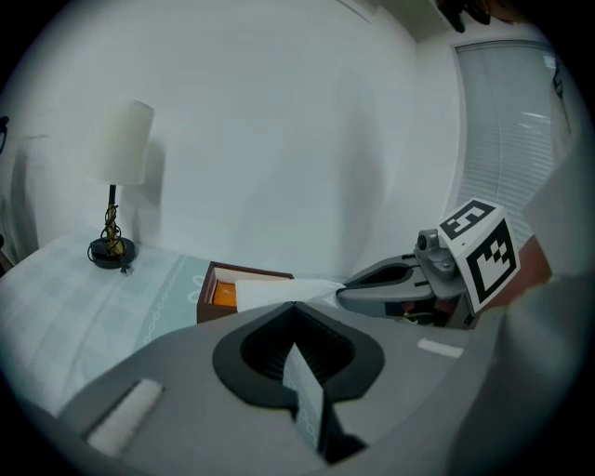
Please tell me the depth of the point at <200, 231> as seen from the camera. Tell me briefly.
Approximately 38.3 cm.

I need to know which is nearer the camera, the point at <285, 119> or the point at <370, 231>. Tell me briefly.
The point at <285, 119> is in front.

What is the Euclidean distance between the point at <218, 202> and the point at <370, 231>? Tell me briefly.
Best guess: 66.2 cm.

